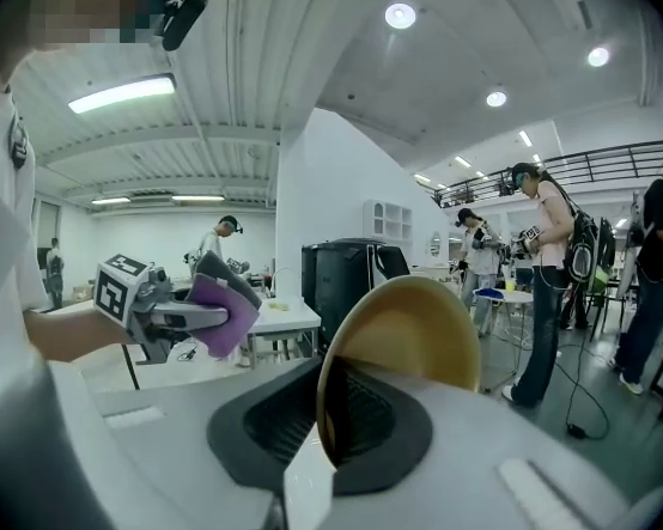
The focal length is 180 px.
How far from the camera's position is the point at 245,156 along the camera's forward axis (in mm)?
2613

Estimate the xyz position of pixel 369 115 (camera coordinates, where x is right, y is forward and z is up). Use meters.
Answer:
(1.230, 4.817, 4.787)

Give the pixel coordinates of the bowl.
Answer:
(409,333)

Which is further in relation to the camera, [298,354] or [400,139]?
[400,139]

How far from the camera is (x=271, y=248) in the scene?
451.8 centimetres

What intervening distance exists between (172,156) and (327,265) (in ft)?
10.571

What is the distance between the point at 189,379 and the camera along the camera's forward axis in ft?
4.309

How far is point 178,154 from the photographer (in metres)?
2.178

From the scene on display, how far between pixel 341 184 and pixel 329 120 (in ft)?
4.163

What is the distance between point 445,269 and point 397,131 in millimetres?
5305

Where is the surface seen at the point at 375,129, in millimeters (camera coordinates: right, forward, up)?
(1507, 5298, 4605)

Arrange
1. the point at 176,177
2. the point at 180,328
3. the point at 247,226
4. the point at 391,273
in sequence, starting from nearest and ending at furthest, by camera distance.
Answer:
1. the point at 180,328
2. the point at 391,273
3. the point at 176,177
4. the point at 247,226

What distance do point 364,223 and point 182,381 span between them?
317.5cm

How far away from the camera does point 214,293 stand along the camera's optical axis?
0.218 meters

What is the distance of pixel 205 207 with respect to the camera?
3.864 m

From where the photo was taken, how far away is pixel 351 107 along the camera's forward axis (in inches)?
175.82

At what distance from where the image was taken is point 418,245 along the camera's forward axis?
11.138 feet

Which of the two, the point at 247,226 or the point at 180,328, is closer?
the point at 180,328

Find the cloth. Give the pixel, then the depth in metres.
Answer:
(227, 316), 0.226 metres
